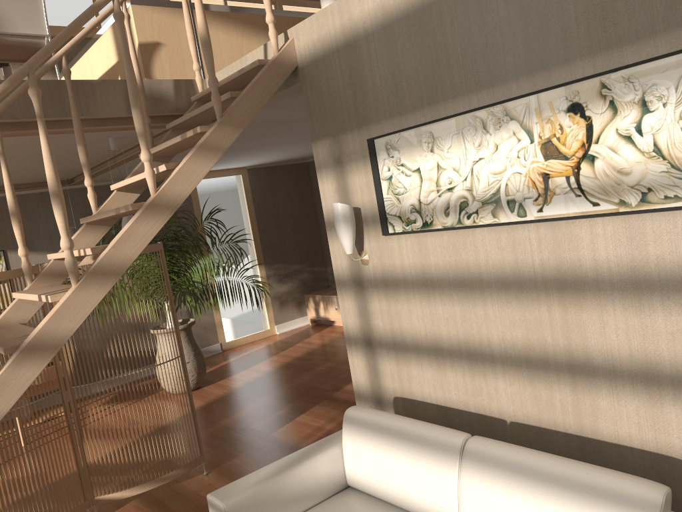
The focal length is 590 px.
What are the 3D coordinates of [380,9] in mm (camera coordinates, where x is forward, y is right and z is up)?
(2734, 183, 1142)

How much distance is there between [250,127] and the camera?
15.3ft

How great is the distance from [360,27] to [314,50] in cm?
38

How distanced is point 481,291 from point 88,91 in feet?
8.71

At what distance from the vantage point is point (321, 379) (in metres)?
5.91

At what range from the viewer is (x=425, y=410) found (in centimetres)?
301

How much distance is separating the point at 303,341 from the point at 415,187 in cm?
524

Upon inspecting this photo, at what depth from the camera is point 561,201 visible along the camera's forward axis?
2.20 meters

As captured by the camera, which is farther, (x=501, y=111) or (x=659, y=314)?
(x=501, y=111)

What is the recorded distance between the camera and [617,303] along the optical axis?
2.13 metres

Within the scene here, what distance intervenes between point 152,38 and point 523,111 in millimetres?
3719

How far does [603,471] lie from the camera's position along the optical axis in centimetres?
186

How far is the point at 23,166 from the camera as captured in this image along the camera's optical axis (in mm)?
5185

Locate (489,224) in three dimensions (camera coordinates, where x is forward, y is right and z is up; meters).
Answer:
(2.47, 0.62, 0.13)

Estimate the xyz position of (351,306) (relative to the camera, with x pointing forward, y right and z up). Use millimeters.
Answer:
(3317, 62, -282)

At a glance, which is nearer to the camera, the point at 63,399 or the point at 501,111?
the point at 501,111

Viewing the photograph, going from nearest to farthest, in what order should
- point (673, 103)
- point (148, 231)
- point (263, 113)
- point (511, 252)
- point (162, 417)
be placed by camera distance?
point (673, 103) → point (511, 252) → point (148, 231) → point (263, 113) → point (162, 417)

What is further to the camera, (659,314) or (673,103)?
(659,314)

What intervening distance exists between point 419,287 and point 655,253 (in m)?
1.13

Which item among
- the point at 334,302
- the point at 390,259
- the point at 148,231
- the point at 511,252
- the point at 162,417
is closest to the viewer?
the point at 511,252

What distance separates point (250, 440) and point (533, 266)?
3.03m

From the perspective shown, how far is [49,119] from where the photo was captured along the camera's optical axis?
3.47m

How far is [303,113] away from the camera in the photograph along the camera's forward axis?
438 centimetres
